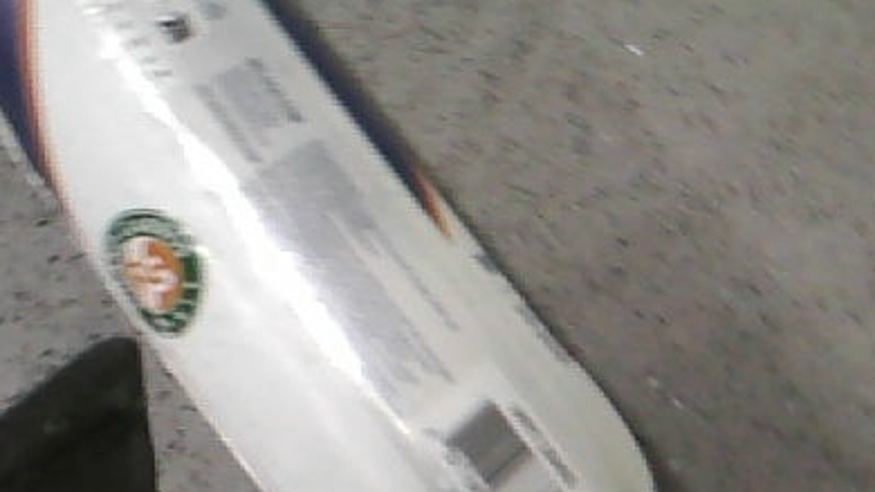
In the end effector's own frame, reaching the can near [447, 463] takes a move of 1.5 centimeters left, 7.6 centimeters down and 8.6 centimeters forward.
